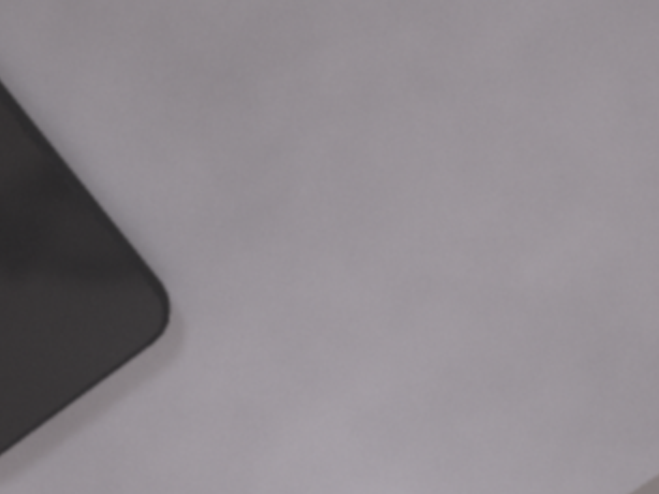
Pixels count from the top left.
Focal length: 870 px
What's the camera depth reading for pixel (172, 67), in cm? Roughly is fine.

22 cm

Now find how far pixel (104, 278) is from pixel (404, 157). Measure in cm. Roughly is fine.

8 cm

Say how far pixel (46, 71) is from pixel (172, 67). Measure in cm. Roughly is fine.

3 cm

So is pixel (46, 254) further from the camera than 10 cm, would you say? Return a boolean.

true

